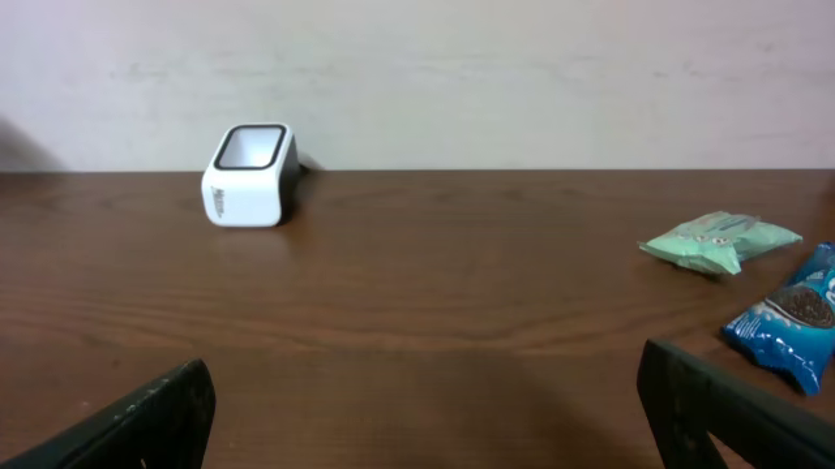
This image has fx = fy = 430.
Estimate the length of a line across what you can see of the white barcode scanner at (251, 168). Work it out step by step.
True size ≈ 12.4 cm
Opposite edges: (251, 124), (251, 226)
Apparent size = 226 - 124 = 102 px
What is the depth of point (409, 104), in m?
0.553
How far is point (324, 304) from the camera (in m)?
0.367
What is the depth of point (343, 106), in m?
0.557
